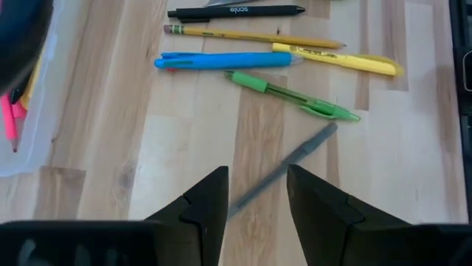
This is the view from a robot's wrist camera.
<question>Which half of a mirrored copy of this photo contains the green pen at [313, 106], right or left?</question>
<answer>left</answer>
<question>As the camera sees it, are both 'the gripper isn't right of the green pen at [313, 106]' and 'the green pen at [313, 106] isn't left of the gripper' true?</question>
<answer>yes</answer>
